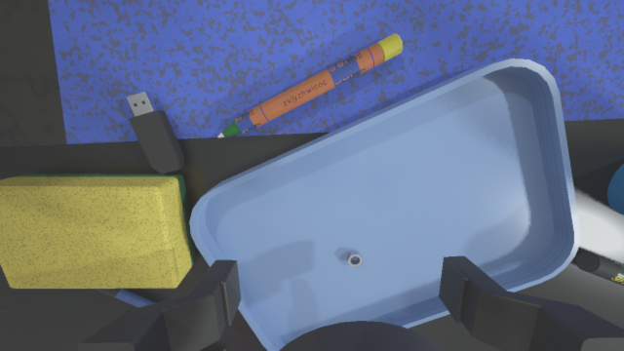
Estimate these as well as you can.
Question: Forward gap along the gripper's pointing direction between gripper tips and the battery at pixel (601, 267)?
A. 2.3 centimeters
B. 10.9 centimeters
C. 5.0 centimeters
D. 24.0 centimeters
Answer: C

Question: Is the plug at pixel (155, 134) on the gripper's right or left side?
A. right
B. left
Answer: B

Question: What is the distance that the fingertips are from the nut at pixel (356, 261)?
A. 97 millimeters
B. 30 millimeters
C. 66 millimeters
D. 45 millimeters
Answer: C

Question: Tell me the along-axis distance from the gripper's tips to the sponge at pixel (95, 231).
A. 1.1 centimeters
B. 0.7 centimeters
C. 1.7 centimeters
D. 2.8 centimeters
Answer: D

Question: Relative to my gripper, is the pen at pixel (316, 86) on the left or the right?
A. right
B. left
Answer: B

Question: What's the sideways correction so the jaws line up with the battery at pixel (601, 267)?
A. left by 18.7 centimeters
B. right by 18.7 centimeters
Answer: B

